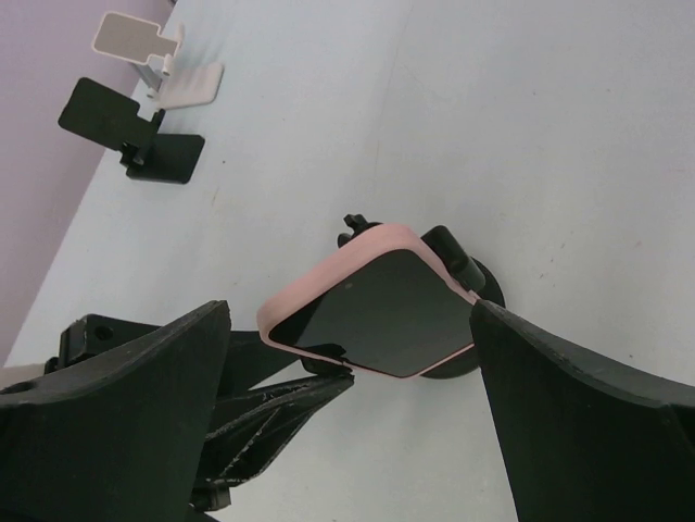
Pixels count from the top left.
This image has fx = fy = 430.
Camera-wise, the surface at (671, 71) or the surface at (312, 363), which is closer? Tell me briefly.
The surface at (312, 363) is in front.

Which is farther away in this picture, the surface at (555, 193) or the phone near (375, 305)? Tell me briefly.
It's the surface at (555, 193).

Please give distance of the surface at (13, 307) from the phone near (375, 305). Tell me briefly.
Around 64.9 centimeters, point to point.

